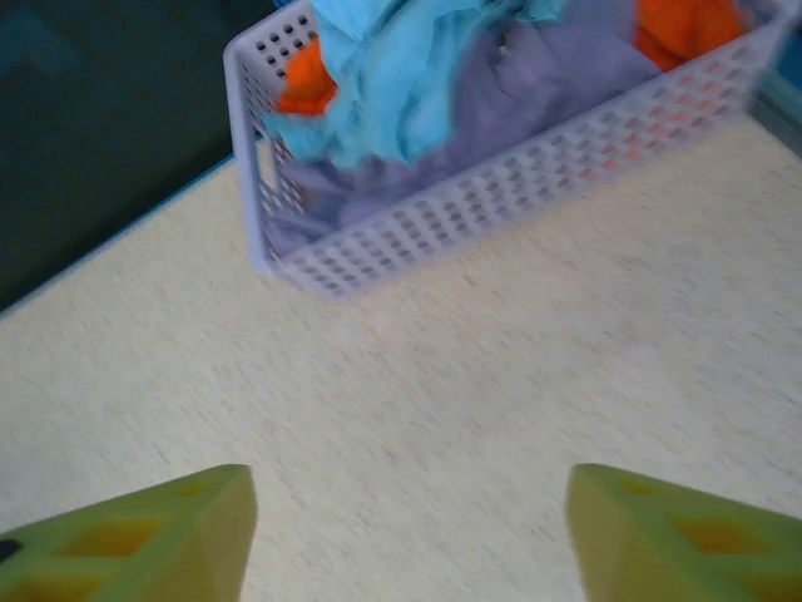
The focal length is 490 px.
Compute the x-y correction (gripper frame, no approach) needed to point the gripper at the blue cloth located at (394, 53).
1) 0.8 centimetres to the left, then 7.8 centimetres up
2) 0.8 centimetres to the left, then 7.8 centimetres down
1
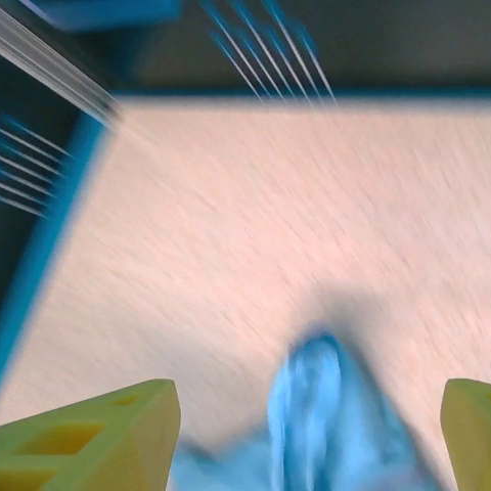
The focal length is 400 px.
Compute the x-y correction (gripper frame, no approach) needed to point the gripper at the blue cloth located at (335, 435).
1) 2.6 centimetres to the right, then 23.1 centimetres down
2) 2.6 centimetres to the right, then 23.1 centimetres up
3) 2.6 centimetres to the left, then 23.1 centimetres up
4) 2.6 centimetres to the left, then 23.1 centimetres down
1
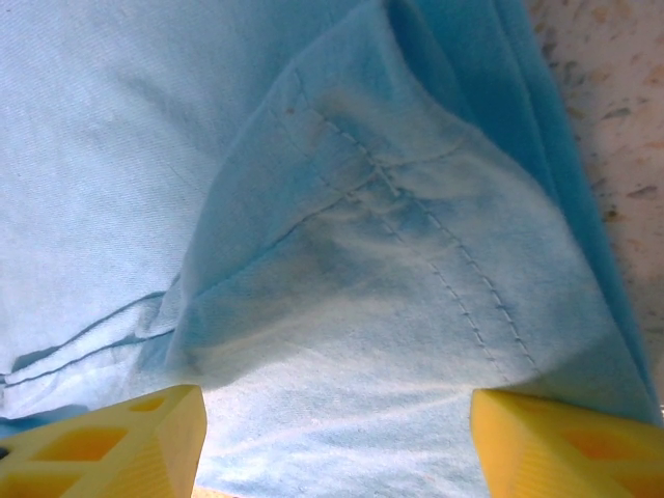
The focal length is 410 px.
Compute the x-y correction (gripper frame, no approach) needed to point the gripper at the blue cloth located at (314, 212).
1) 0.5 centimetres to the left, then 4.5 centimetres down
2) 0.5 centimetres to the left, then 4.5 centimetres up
2
